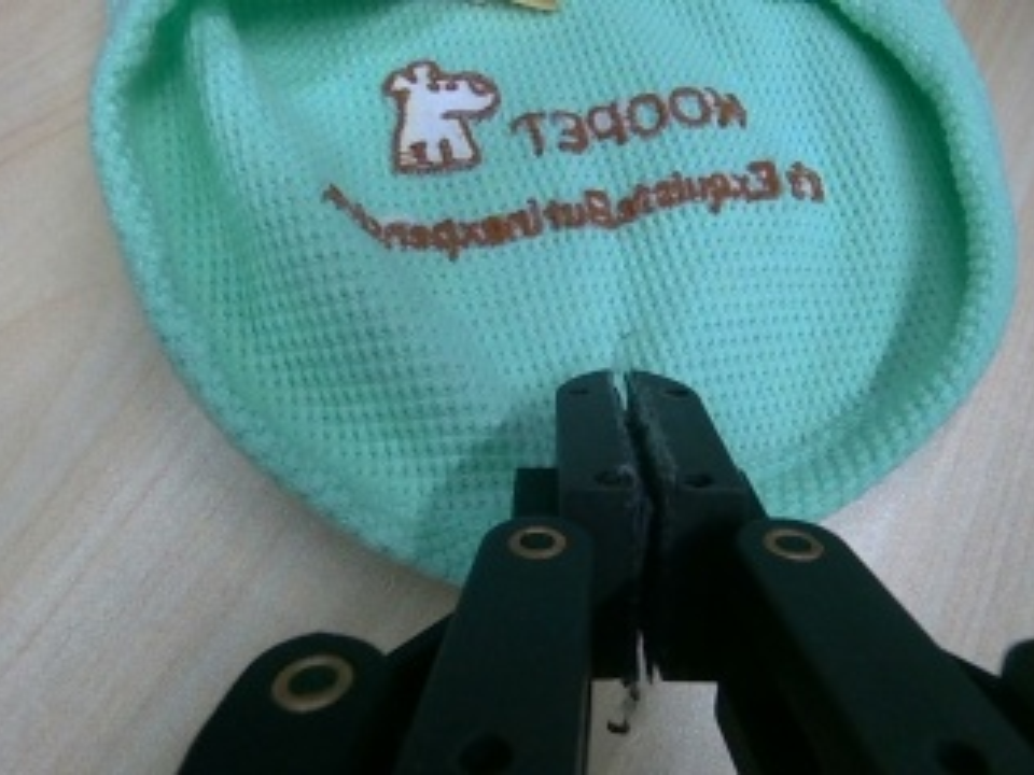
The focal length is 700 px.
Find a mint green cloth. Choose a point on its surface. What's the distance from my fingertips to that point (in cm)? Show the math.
Where the fingertips would meet: pixel (619, 434), depth ~ 11.4 cm
Mint green cloth: pixel (460, 201), depth ~ 10.6 cm
Ahead = object depth - fingertip depth = 10.6 - 11.4 = -0.8 cm
Right of the fingertips ~ -2.5 cm
Down from the fingertips ~ -3.6 cm
Distance = sqrt(ahead**2 + right**2 + down**2) = sqrt((-0.8)**2 + (-2.5)**2 + (-3.6)**2) = 4.5 cm
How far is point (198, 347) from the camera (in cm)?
9.2
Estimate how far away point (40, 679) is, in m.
0.095
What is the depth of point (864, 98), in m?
0.128
